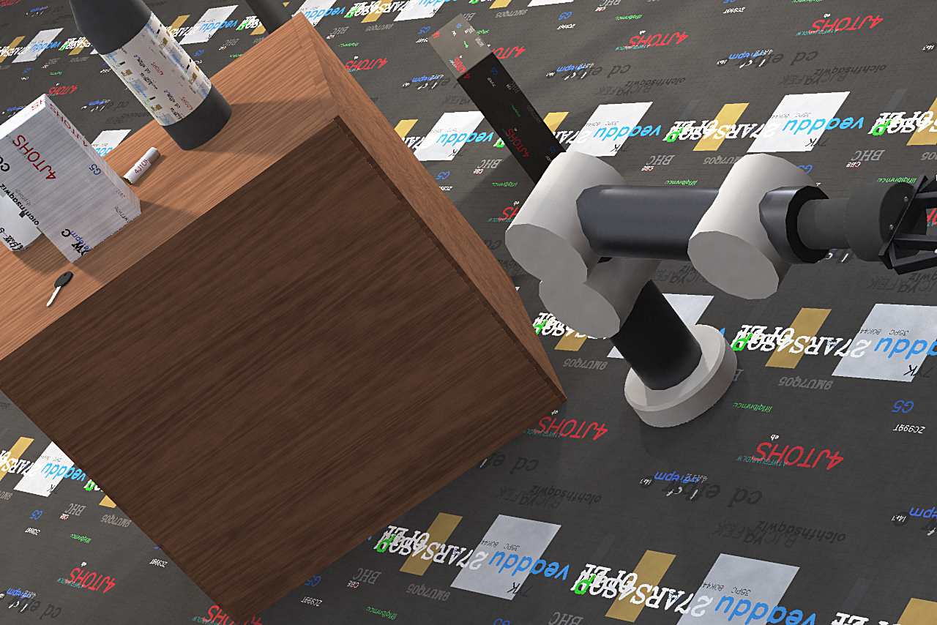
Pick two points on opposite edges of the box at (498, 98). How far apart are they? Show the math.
Real size ≈ 5.9 cm
Opposite edges: (481, 111), (517, 85)
Size in pixels = √((517 - 481)² + (111 - 85)²) = 44 px
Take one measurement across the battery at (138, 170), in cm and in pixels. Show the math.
Real size ≈ 5.2 cm
Opposite edges: (127, 182), (157, 150)
Size in pixels = √((157 - 127)² + (182 - 150)²) = 44 px
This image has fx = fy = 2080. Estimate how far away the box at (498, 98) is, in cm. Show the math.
Depth = focal length × real size / size in pixels = 2080 × 5.9 / 44 = 278.9 cm
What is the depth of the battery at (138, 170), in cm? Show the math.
Depth = focal length × real size / size in pixels = 2080 × 5.2 / 44 = 245.8 cm
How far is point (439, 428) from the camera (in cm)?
243.4
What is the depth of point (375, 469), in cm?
244.3
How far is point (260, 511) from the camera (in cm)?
244.0
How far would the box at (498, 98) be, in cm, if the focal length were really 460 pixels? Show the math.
Depth = focal length × real size / size in pixels = 460 × 5.9 / 44 = 61.7 cm
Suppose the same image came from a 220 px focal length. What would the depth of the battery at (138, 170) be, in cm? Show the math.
Depth = focal length × real size / size in pixels = 220 × 5.2 / 44 = 26.0 cm
